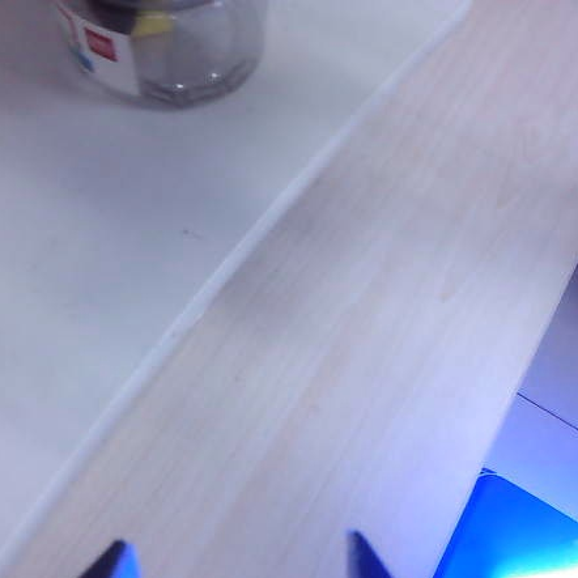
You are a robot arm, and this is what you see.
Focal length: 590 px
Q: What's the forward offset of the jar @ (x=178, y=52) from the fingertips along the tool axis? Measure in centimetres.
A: 21.7 cm
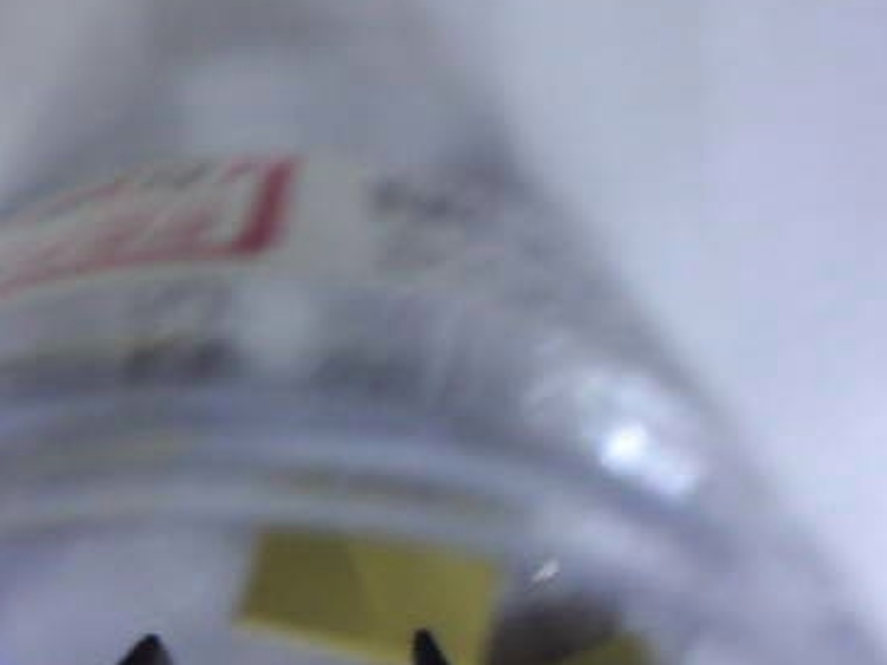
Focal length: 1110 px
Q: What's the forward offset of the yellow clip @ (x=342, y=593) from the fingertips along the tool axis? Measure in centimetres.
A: 1.7 cm
